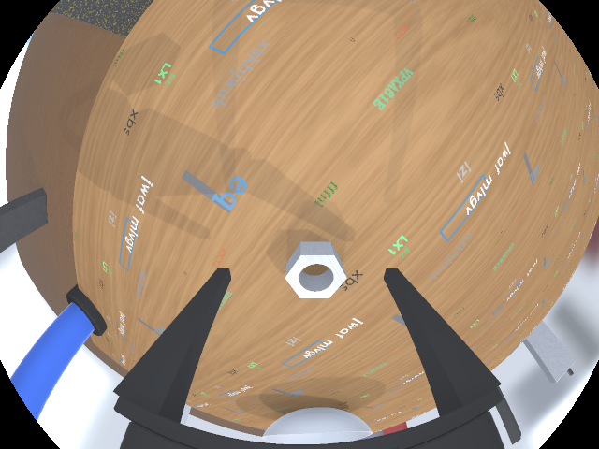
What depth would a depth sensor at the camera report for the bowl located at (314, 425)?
0.188m.
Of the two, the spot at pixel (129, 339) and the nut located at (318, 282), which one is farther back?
The spot at pixel (129, 339).
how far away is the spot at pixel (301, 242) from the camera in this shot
0.126m.
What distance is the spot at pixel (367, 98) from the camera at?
0.094m.
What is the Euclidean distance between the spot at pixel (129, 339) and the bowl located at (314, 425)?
0.298m.
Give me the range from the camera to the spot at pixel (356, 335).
0.163m.
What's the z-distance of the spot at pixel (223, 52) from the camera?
0.084m.
